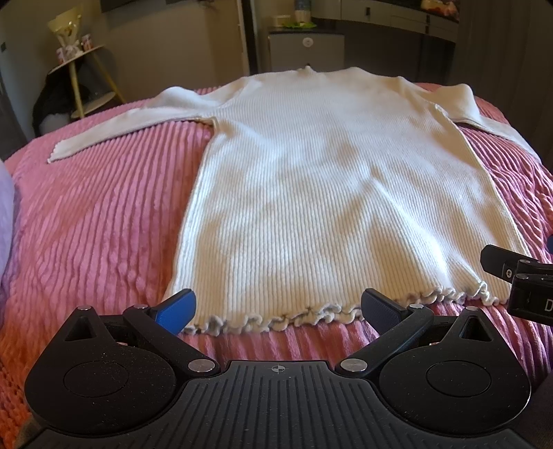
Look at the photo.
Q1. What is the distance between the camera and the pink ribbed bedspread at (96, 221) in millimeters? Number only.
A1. 274

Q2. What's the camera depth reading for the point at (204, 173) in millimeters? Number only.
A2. 291

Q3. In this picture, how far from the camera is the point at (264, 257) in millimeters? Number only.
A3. 224

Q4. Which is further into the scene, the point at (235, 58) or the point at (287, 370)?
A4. point at (235, 58)

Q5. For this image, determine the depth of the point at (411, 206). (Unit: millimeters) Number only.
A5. 256

